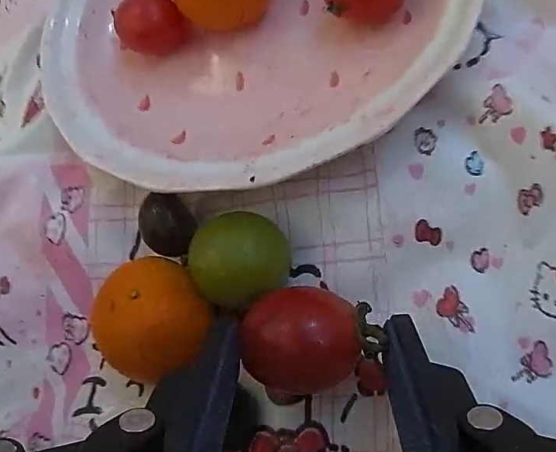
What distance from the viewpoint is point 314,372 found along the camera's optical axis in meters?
0.120

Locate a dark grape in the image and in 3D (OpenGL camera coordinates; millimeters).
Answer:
(166, 223), at (-38, 1, -161)

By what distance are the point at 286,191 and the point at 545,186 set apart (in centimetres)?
8.6

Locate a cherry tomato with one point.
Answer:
[301,337]

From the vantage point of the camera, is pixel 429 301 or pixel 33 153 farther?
pixel 33 153

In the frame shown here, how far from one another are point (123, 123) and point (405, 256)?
4.88 inches

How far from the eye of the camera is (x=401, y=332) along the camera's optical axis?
0.108 m

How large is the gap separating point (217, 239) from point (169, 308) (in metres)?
0.026

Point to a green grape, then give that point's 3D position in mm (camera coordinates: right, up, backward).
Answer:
(239, 258), at (-12, -10, -146)

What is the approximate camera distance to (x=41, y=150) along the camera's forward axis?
20.2 centimetres

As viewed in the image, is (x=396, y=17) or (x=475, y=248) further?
(x=396, y=17)

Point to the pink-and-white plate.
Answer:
(253, 97)

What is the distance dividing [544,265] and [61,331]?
0.602ft

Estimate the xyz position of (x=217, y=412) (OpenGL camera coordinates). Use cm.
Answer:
(-1.2, -3.7, -8.9)

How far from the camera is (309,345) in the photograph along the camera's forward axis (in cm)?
11.9

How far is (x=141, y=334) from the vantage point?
142 millimetres

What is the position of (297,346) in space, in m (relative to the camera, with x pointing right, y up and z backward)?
(0.005, -0.031, -0.119)

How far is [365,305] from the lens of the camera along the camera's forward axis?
0.147 meters

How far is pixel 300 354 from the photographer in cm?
11.9

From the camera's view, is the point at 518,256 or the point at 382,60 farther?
the point at 382,60

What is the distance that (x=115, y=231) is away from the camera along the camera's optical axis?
0.604 feet

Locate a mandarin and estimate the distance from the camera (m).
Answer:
(150,318), 0.143 m
